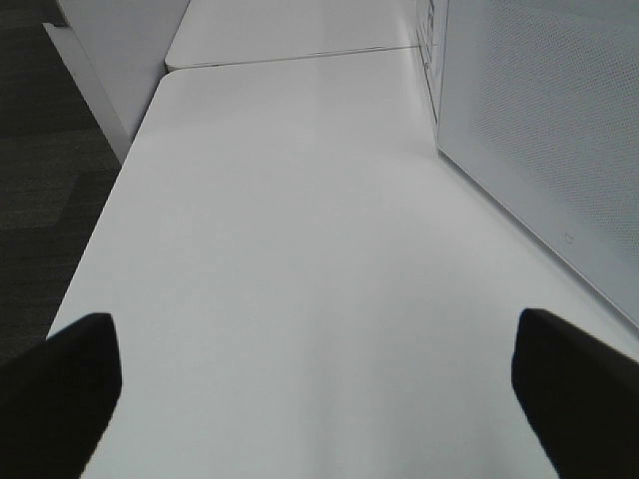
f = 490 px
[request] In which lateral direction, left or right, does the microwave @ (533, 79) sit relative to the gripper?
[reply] right
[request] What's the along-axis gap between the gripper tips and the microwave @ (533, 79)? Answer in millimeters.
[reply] 269 millimeters
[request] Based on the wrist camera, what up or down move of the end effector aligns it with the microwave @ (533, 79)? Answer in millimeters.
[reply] up by 39 millimeters
